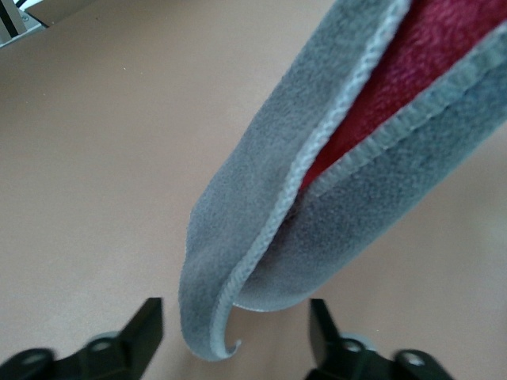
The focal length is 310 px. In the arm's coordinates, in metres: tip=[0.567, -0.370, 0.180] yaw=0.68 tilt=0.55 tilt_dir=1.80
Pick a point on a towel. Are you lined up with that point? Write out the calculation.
Towel: pixel (393, 91)
Spot straight below the gripper: (235, 309)
Offset right in the picture ~ 0.020 m
Offset up in the picture ~ 0.050 m
Picture right, in the arm's axes = (cos(yaw), sin(yaw)) = (cos(0.68), sin(0.68)) = (0.778, 0.629)
Picture up, in the arm's axes = (-sin(yaw), cos(yaw)) = (-0.629, 0.778)
Move = offset right * picture right + offset up * picture up = 0.020 * (0.778, 0.629) + 0.050 * (-0.629, 0.778) = (-0.016, 0.051) m
Target = tip + move = (0.567, -0.370) + (-0.016, 0.051) = (0.551, -0.319) m
Length of the move = sqrt((-0.016)**2 + 0.051**2) = 0.053 m
Lined up (within 0.02 m)? 0.053 >= 0.02, so no
